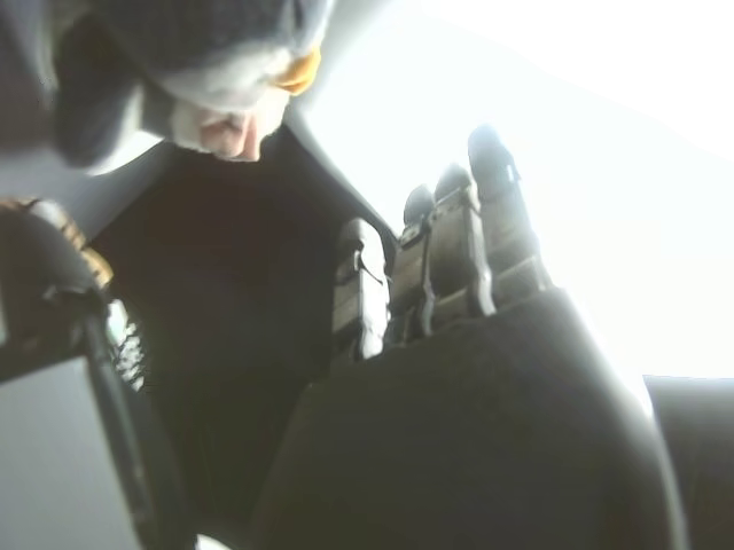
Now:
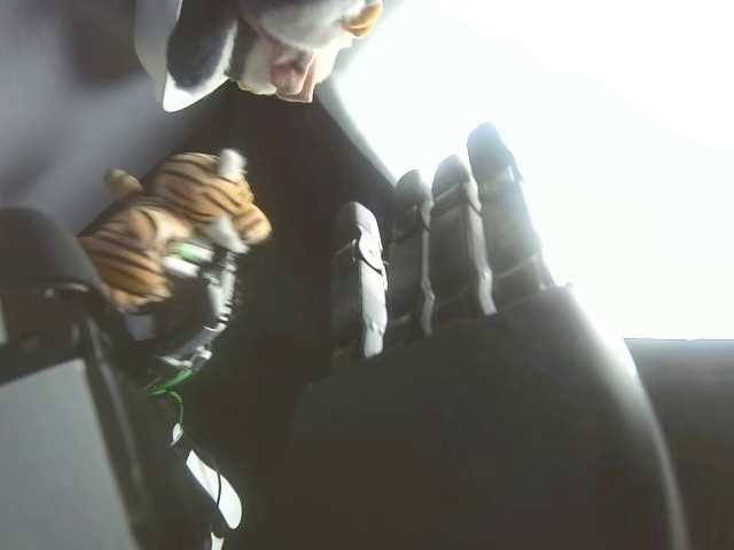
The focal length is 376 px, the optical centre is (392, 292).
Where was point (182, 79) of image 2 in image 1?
[75, 163]
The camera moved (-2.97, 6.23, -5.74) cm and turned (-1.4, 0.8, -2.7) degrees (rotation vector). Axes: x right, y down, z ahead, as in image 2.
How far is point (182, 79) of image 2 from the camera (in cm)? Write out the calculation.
Match in image 1: (75, 163)
Lens distortion: small
Without the rotation = (75, 163) rotated by (1.4, -0.8, 2.7) degrees = (70, 136)
Shift in x = 70 − 182 = -112 px
Pixels from centre = 70 − 392 = -322 px
Depth = (focal length × move right − pixels from centre × move ahead) / shift = (376 × (-2.97) − (-322) × (-5.74)) / (-112) = (-1116.72 − 1848.28) / (-112) = -2965 / (-112) = 26.5 cm
